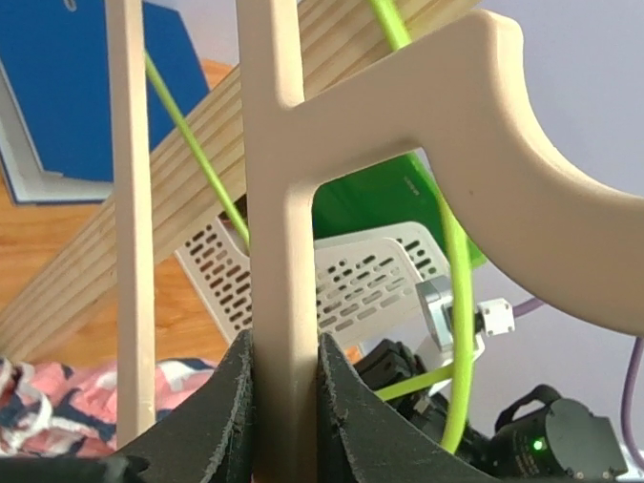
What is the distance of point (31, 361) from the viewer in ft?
1.439

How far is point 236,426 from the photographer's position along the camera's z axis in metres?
0.088

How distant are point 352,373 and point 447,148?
1.76 inches

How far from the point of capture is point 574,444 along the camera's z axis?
375mm

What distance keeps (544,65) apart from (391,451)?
89.2cm

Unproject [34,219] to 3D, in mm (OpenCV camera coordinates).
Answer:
(-312, -24, 657)

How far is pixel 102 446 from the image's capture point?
0.403 m

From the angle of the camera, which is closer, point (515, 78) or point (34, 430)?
point (515, 78)

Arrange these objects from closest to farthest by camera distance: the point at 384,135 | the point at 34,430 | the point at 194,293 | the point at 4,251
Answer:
the point at 384,135 < the point at 34,430 < the point at 4,251 < the point at 194,293

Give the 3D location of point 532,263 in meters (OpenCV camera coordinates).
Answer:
(0.031, 0.003, 0.094)

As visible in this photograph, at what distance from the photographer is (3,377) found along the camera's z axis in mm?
375

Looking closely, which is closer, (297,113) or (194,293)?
(297,113)

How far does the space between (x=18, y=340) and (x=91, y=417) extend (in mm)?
82

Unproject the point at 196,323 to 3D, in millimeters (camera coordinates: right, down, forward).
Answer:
(-157, 102, 759)

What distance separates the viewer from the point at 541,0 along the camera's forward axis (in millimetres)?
877

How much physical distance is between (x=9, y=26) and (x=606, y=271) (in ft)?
2.400

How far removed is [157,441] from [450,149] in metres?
0.064

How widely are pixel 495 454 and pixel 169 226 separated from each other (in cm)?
25.5

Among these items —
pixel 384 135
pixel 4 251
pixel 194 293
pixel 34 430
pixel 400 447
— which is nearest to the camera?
pixel 400 447

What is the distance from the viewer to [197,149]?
0.306 meters

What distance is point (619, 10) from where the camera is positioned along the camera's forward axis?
2.698ft

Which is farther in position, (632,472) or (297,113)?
(632,472)

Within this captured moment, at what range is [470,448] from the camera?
0.424m
